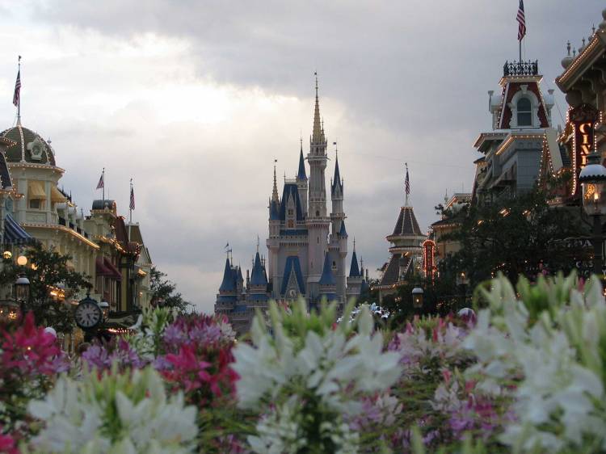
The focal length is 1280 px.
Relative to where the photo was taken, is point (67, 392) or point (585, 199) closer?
point (67, 392)

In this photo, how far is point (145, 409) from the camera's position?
4324 millimetres

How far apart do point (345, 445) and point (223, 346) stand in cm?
290

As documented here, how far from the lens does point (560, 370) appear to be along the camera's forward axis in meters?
3.89

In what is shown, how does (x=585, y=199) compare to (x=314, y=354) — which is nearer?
(x=314, y=354)

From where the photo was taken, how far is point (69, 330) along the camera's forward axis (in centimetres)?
4653

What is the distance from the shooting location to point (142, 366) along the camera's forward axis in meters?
9.28

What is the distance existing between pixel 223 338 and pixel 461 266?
3210 cm

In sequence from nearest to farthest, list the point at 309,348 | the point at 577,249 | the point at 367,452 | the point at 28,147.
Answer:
the point at 309,348 < the point at 367,452 < the point at 577,249 < the point at 28,147

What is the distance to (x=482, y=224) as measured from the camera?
39.5 m

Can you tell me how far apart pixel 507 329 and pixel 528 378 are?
2.84 ft

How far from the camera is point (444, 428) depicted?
23.7ft

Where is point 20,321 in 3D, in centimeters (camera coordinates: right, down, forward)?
(-184, 61, 834)

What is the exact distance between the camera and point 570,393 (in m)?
3.66

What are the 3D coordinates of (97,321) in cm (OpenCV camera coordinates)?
(-573, 265, 3572)

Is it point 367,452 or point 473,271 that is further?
point 473,271

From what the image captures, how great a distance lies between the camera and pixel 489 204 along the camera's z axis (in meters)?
43.7

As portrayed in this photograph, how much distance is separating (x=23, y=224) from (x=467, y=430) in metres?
60.8

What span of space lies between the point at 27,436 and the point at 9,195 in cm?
5250

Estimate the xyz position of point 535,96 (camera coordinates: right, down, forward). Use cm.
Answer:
(1219, -685, 6725)

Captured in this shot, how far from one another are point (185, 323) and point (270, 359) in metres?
4.91

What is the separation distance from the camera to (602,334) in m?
3.83

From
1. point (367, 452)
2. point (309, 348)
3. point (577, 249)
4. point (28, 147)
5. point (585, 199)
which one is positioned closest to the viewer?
point (309, 348)
